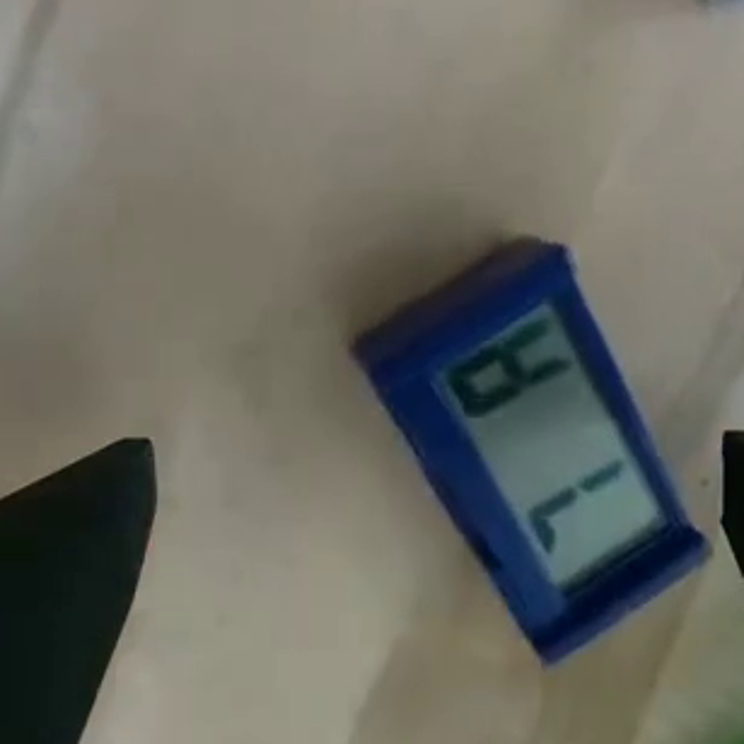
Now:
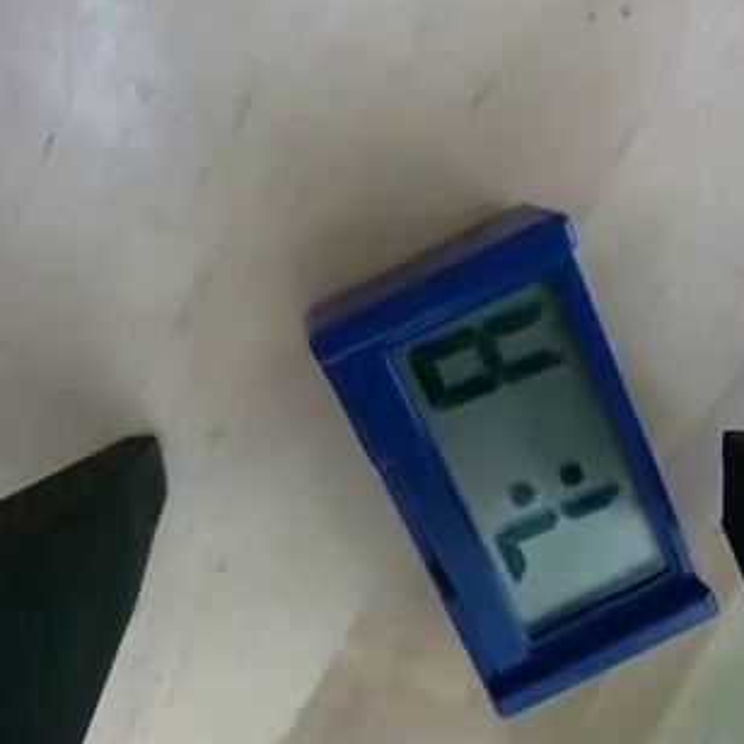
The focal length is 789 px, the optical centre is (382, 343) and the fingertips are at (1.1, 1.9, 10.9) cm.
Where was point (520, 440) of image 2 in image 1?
[541, 433]
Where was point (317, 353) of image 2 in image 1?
[376, 382]
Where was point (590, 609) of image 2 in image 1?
[610, 566]
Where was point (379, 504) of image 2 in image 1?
[426, 499]
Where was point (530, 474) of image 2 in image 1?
[551, 460]
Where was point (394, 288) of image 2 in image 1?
[434, 321]
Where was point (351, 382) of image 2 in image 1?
[402, 402]
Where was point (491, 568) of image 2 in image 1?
[527, 542]
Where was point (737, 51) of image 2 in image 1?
[682, 93]
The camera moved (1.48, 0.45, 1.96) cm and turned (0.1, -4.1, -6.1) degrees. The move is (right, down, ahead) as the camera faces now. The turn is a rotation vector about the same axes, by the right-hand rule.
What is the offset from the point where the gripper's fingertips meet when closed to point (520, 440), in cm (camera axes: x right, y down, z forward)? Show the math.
Match in image 1: (541, 433)
Lens distortion: small
With the camera's turn undone = (541, 433) rotated by (-0.1, 4.1, 6.1) degrees = (590, 456)
Disparity in x = 590 - 520 = 70 px
Pixels from centre = 590 - 382 = 208 px
Depth = (focal length × move right - pixels from centre × move ahead) / disparity = (789 × 1.48 - 208 × 1.96) / 70 = (1167.72 - 407.68) / 70 = 760.04 / 70 = 10.9 cm
Right of the camera = (x - centre x) × depth / focal length = (520 - 382) × 10.9 / 789 = 1.9 cm
Down from the camera = (y - centre y) × depth / focal length = (440 - 343) × 10.9 / 789 = 1.3 cm
Offset = (right, down, depth) - fingertips = (1.9, 1.3, 10.9) - (1.1, 1.9, 10.9) = (0.8, -0.6, 0.0) cm
Between the fingers? yes
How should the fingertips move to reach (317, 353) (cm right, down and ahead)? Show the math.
Match in image 1: (376, 382)
Lens distortion: small
With the camera's turn undone = (376, 382) rotated by (-0.1, 4.1, 6.1) degrees = (428, 386)
Disparity in x = 428 - 317 = 111 px
Pixels from centre = 428 - 382 = 46 px
Depth = (focal length × move right - pixels from centre × move ahead) / disparity = (789 × 1.48 - 46 × 1.96) / 111 = (1167.72 - 90.16) / 111 = 1077.56 / 111 = 9.7 cm
Right of the camera = (x - centre x) × depth / focal length = (317 - 382) × 9.7 / 789 = -0.8 cm
Down from the camera = (y - centre y) × depth / focal length = (353 - 343) × 9.7 / 789 = 0.1 cm
Offset = (right, down, depth) - fingertips = (-0.8, 0.1, 9.7) - (1.1, 1.9, 10.9) = (-1.9, -1.8, -1.2) cm
Between the fingers? no
